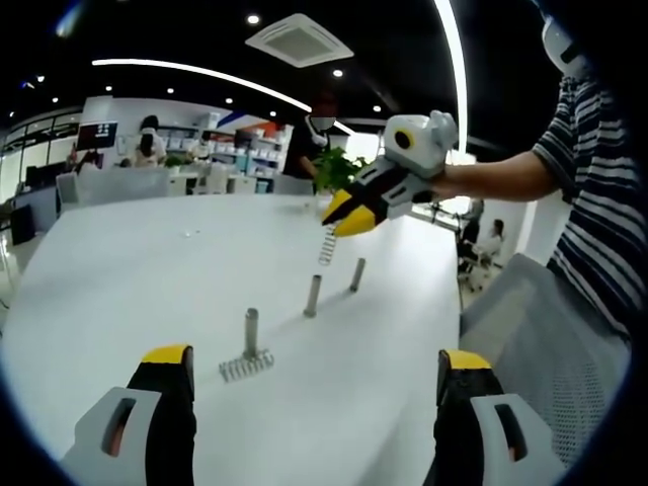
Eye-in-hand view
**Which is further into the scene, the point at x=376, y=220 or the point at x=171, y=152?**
It would be the point at x=171, y=152.

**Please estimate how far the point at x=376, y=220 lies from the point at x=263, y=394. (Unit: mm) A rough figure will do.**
Around 206 mm.

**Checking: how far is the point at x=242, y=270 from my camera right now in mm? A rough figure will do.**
Somewhere near 355 mm.

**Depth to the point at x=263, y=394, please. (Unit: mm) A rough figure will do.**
152 mm, roughly.

